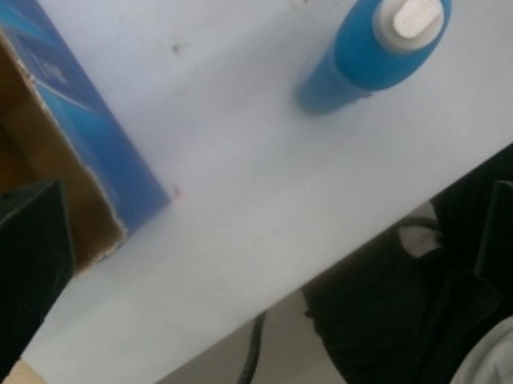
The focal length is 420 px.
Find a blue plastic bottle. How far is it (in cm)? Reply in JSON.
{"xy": [394, 24], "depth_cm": 20.2}
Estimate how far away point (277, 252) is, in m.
0.408
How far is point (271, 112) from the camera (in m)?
0.399
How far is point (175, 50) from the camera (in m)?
0.394
